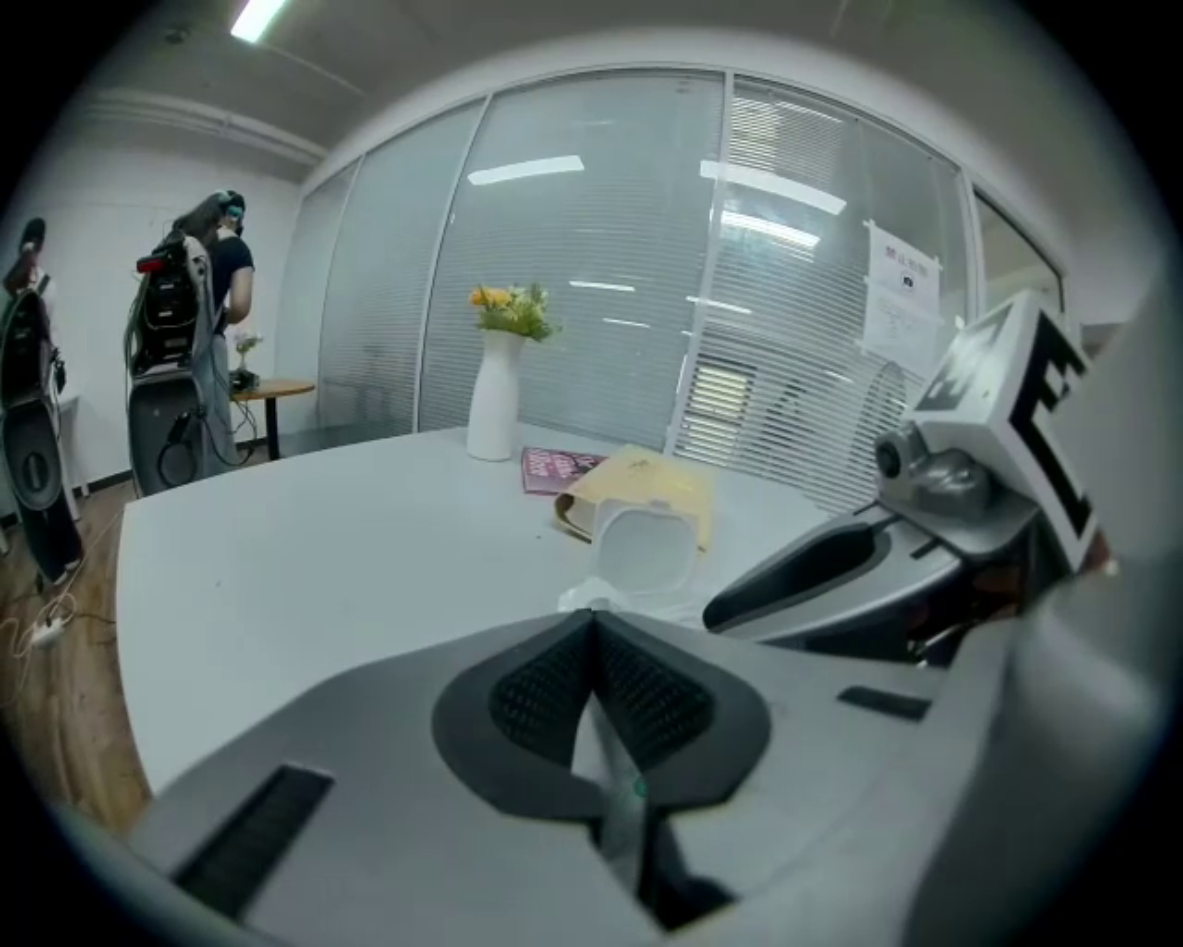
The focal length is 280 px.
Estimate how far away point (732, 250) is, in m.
0.684
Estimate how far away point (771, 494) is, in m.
0.663
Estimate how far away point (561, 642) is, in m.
0.083
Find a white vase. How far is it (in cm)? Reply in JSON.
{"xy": [494, 393], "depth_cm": 47.6}
